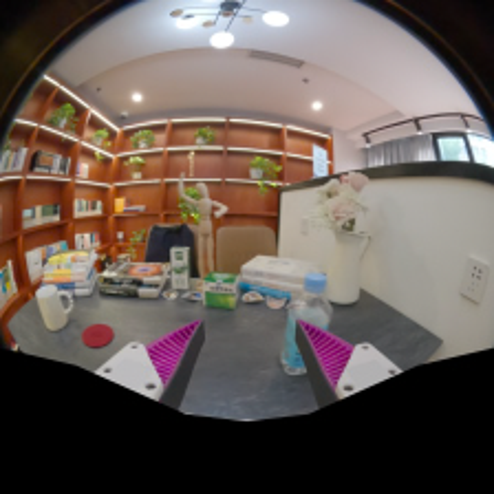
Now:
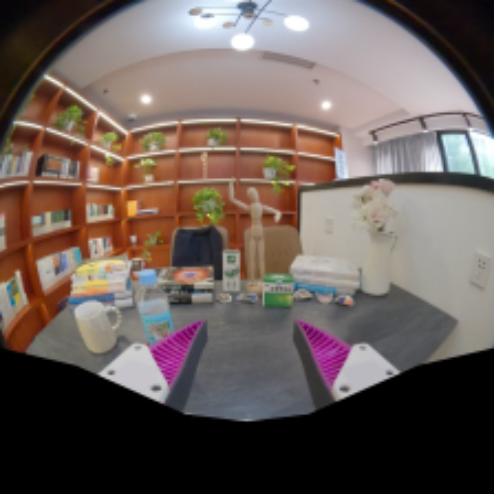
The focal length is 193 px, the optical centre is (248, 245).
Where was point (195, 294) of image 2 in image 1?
[142, 288]
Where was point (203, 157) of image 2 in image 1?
[191, 156]
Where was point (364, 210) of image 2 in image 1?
[326, 206]
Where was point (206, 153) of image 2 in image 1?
[193, 152]
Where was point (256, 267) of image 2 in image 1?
[205, 266]
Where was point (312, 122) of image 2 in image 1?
[302, 123]
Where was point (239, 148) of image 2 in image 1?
[226, 148]
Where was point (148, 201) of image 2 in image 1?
[136, 199]
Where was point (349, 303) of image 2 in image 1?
hidden
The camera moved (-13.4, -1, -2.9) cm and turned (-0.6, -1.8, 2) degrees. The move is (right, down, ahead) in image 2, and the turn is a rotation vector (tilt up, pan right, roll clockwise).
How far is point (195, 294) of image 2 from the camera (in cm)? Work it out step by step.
In image 1: (142, 288)
Lens distortion: too large to triangulate
Depth by eye ≈ 52.6 cm
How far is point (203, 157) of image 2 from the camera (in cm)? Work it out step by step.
In image 1: (191, 156)
Lens distortion: too large to triangulate
Depth by eye ≈ 220.6 cm
